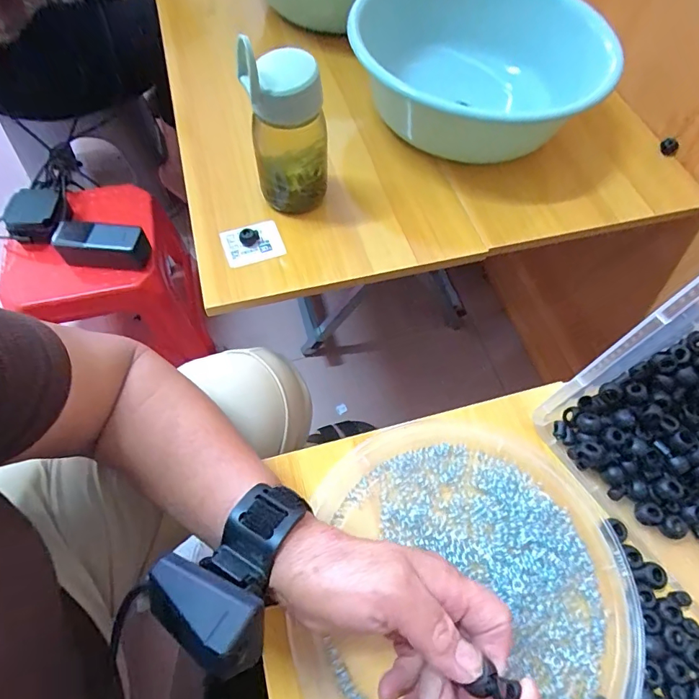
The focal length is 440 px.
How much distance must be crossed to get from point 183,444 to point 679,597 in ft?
1.191

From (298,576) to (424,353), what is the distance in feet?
2.663

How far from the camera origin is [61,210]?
68.1 centimetres

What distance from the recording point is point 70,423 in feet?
0.950

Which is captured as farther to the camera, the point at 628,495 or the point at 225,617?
the point at 628,495

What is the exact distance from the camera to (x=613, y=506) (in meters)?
0.347

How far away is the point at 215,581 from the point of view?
232 millimetres

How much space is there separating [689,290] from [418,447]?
0.687 ft

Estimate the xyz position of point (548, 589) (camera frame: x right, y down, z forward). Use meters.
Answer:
(0.139, 0.169, 0.311)

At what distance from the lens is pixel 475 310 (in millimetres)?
963

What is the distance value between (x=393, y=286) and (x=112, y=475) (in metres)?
0.599

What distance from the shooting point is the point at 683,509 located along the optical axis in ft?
1.096

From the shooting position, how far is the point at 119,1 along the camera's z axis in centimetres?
71.1

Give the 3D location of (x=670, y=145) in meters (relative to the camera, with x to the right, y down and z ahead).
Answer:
(0.403, -0.255, 0.554)

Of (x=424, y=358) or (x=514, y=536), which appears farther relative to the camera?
(x=424, y=358)

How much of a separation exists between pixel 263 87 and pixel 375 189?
0.182 metres

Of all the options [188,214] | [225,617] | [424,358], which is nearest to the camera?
[225,617]

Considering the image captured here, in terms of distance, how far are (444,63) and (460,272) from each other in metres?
0.372

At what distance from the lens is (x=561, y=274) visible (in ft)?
2.954

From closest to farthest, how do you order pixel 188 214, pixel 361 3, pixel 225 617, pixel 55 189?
pixel 225 617 < pixel 361 3 < pixel 55 189 < pixel 188 214

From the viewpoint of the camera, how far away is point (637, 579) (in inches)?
12.52

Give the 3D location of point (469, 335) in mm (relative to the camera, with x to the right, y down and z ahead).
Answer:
(272, -32, 1003)
